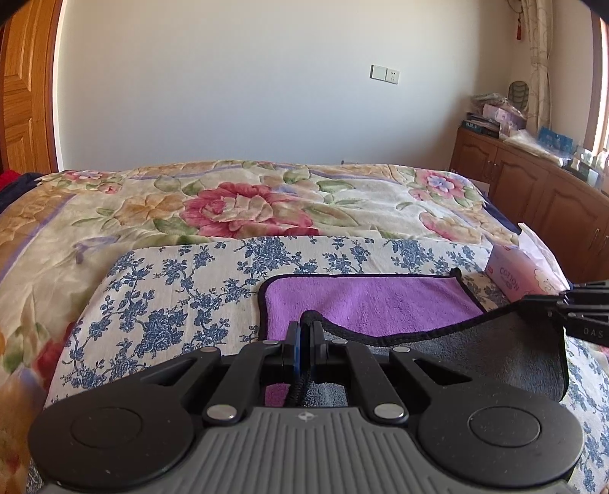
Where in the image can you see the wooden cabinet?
(533, 182)
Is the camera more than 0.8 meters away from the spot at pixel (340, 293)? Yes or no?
No
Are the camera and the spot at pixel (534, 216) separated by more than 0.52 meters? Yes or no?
Yes
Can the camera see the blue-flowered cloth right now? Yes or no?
Yes
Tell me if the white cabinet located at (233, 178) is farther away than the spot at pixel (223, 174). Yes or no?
Not found
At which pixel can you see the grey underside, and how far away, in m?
(506, 361), 0.17 meters
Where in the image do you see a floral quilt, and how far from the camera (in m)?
(247, 209), 0.54 meters
